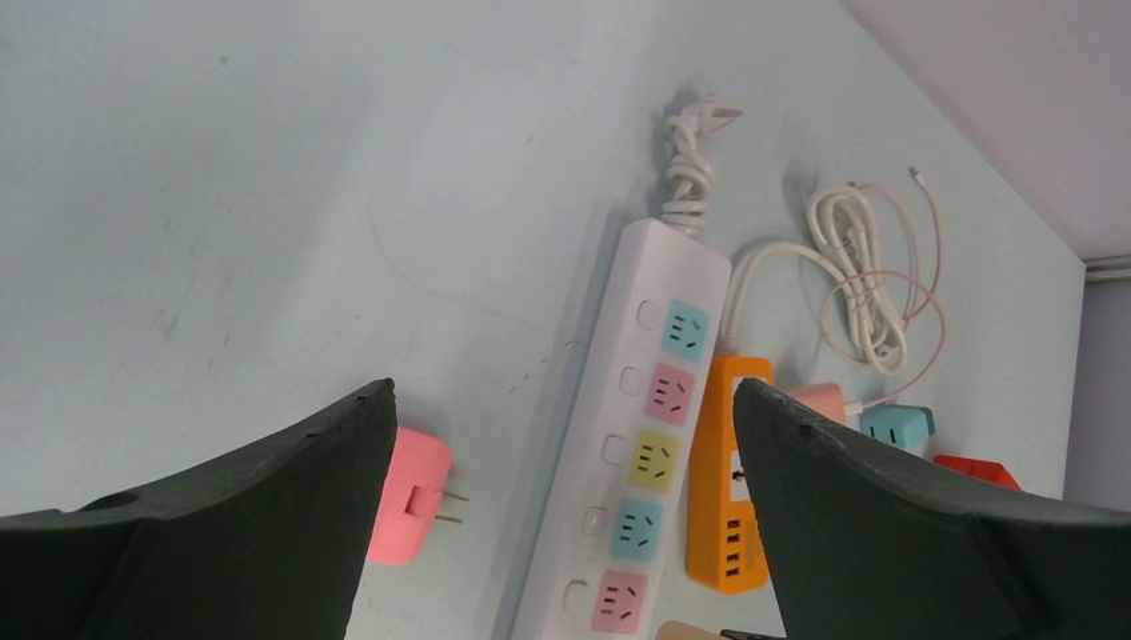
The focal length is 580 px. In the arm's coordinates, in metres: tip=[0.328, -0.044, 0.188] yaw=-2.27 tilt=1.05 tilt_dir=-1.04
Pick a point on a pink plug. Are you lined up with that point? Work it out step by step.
Pink plug: at (407, 496)
Going straight down, the gripper lands at: (395, 383)
Gap right in the picture ~ 0.004 m
Gap up in the picture ~ -0.056 m
Picture right, in the arm's axes = (cos(yaw), sin(yaw)) = (cos(-2.27), sin(-2.27)) = (-0.644, -0.765)
Picture up, in the arm's axes = (-sin(yaw), cos(yaw)) = (0.765, -0.644)
Move = gap right * picture right + gap up * picture up = 0.004 * (-0.644, -0.765) + (-0.056) * (0.765, -0.644) = (-0.045, 0.033) m
Target = tip + move = (0.328, -0.044) + (-0.045, 0.033) = (0.283, -0.011) m
Distance to move = sqrt((-0.045)**2 + 0.033**2) = 0.056 m
Lined up (within 0.02 m)? 0.056 >= 0.02, so no
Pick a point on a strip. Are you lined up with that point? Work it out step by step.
Strip: at (647, 440)
Going straight down, the gripper lands at: (395, 383)
Gap right in the picture ~ 0.145 m
Gap up in the picture ~ -0.035 m
Picture right, in the arm's axes = (cos(yaw), sin(yaw)) = (cos(-2.27), sin(-2.27)) = (-0.644, -0.765)
Picture up, in the arm's axes = (-sin(yaw), cos(yaw)) = (0.765, -0.644)
Move = gap right * picture right + gap up * picture up = 0.145 * (-0.644, -0.765) + (-0.035) * (0.765, -0.644) = (-0.120, -0.088) m
Target = tip + move = (0.328, -0.044) + (-0.120, -0.088) = (0.208, -0.132) m
Distance to move = sqrt((-0.120)**2 + (-0.088)**2) = 0.149 m
Lined up (within 0.02 m)? 0.149 >= 0.02, so no
